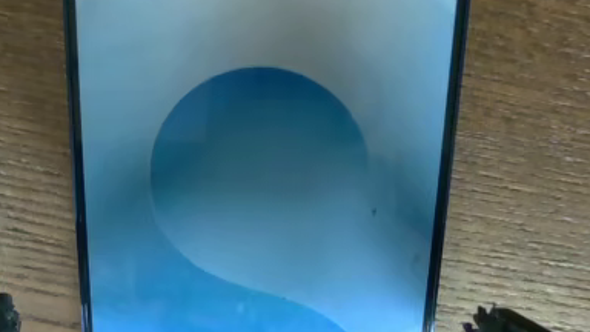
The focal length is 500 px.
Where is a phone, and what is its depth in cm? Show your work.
Position in the image: (265, 25)
Endpoints: (74, 171), (449, 171)
Apparent span = 449 − 74 = 375 px
True span ≈ 7.8 cm
Distance = focal length × true span ÷ apparent span = 500 × 7.8 ÷ 375 = 10.4 cm
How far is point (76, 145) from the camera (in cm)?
10.3
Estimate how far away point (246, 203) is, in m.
0.10
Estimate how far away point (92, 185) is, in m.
0.10
